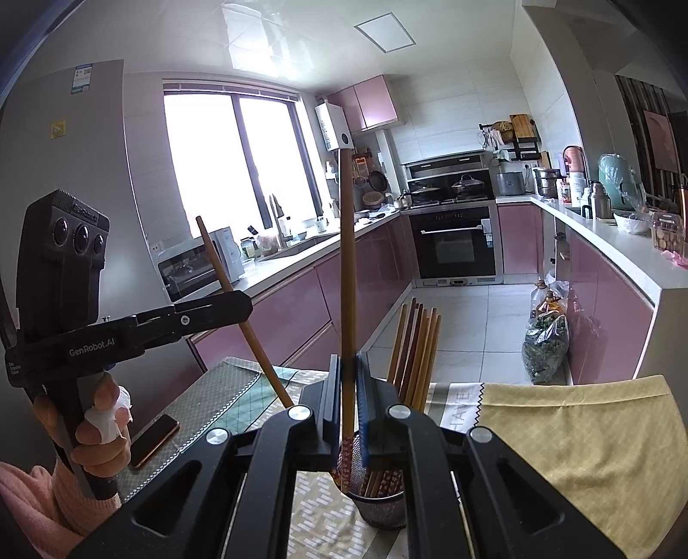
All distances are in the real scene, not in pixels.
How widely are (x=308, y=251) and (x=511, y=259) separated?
1.79 metres

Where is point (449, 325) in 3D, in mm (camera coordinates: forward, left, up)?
(1806, -761, -202)

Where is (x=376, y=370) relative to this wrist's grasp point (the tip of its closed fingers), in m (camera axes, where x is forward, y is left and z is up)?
(1.468, -0.191, -0.412)

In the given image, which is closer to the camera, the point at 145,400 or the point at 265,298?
the point at 145,400

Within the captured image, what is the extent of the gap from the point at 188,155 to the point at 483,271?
2509 mm

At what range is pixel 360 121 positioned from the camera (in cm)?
230.8

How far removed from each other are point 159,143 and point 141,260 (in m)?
1.00

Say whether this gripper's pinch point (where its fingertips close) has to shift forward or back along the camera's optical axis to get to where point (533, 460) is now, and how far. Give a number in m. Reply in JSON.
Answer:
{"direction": "forward", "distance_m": 0.071}

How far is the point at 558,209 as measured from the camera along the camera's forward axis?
99.1 cm

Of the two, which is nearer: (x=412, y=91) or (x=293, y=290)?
(x=293, y=290)

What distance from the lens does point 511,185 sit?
1800mm

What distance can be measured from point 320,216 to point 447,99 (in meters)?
1.86

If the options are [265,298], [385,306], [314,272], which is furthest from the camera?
[385,306]

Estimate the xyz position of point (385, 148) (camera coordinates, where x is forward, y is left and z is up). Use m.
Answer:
(2.507, -0.442, 1.620)

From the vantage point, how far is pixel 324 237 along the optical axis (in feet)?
6.24

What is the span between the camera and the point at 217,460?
2.19 inches

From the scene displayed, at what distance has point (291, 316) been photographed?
114.3 cm

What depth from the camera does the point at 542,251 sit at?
63.65 inches

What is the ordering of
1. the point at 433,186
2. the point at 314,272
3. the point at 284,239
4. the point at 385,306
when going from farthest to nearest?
the point at 433,186, the point at 385,306, the point at 284,239, the point at 314,272

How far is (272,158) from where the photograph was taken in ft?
6.40

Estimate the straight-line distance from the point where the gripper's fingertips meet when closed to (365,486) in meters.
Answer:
0.16

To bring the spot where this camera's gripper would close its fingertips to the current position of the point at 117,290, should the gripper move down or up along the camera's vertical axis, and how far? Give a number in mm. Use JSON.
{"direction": "up", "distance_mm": 54}

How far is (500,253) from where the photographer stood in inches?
79.04

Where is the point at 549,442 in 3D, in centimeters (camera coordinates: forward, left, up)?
(20.8, -24.5, -17.4)

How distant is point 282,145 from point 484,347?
2.28m

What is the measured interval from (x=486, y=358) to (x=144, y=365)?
161.1 centimetres
